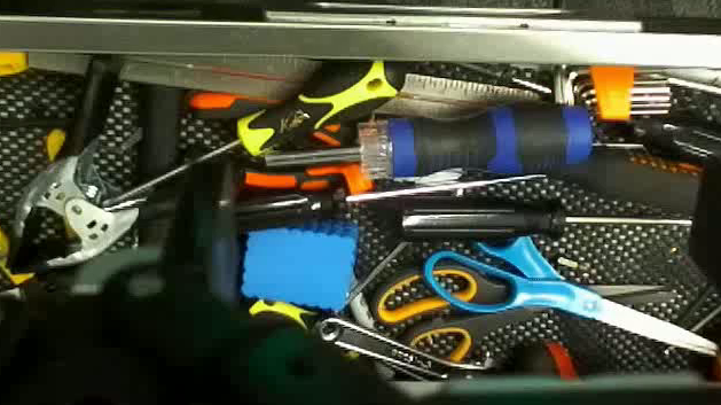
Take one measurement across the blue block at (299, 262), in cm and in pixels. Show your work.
True span ≈ 5.2 cm
Endpoints: (295, 304), (303, 226)
Span in pixels = √((303 - 295)² + (304 - 226)²) = 78 px
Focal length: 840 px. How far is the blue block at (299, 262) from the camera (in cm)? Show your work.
Depth = focal length × true span / span in pixels = 840 × 5.2 / 78 = 56.0 cm
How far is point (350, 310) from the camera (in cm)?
57.7
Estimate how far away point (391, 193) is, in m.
0.534
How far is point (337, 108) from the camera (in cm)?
50.3
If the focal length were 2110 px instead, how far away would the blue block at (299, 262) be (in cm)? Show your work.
Depth = focal length × true span / span in pixels = 2110 × 5.2 / 78 = 140.7 cm
